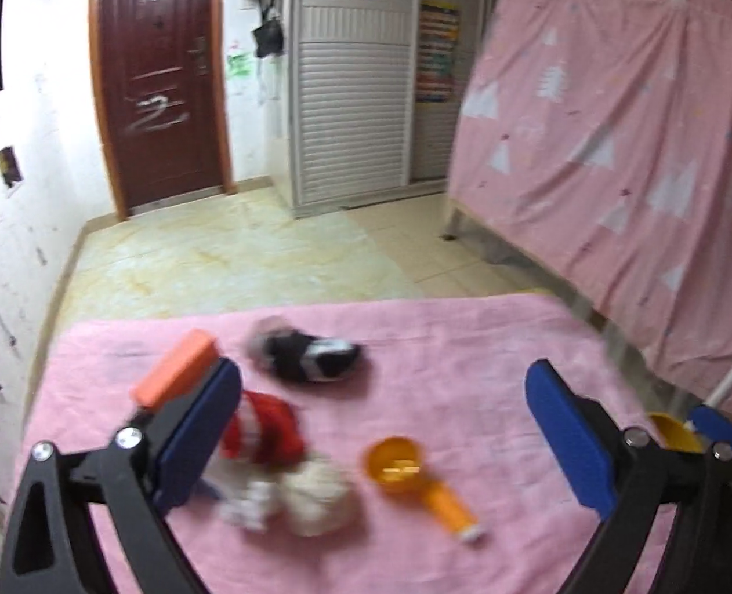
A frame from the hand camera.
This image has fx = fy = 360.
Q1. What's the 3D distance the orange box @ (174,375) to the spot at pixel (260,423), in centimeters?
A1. approx. 11 centimeters

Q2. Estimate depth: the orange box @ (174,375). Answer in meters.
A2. approx. 0.26 meters

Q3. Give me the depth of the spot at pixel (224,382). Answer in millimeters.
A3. approx. 97 millimeters

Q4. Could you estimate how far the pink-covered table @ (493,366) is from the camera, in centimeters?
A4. approx. 31 centimeters

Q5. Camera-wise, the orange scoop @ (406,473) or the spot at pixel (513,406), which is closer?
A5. the orange scoop @ (406,473)

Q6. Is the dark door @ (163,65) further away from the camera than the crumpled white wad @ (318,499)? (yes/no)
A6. yes

